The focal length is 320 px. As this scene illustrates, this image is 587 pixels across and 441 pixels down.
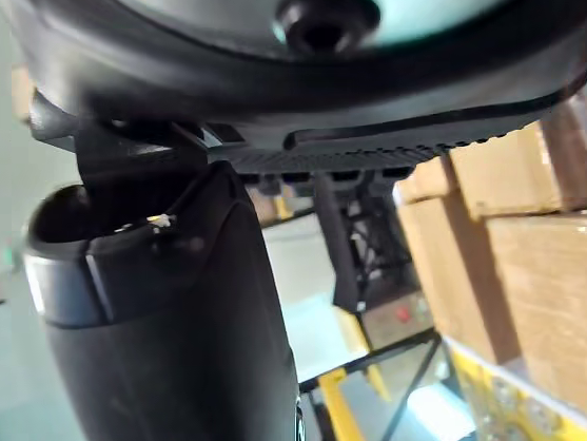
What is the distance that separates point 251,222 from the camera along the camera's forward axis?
75 millimetres

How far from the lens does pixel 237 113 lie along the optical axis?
0.198 feet

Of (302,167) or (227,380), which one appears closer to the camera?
(227,380)

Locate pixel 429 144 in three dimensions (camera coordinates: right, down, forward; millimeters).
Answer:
(37, -21, 87)

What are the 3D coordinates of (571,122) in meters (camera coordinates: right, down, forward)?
(0.267, -0.094, 0.308)

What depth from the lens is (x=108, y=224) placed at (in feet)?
0.208

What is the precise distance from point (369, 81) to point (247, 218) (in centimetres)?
3.8

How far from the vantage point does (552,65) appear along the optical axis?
0.195 feet

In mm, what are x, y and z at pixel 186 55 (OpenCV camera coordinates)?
(-17, -27, 51)

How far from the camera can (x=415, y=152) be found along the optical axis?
3.72 inches

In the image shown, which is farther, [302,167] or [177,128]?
[302,167]

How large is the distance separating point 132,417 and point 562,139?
1.354 ft

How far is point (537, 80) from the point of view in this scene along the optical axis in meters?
0.063

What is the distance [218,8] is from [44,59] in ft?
0.105

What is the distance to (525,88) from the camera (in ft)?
0.209

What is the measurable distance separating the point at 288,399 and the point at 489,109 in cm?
8.7

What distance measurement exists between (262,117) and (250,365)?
0.051 metres

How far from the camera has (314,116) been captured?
0.063 metres

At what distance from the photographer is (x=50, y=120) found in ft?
0.220

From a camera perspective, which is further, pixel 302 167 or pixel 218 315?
pixel 302 167

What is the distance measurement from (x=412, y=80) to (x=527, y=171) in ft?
1.270
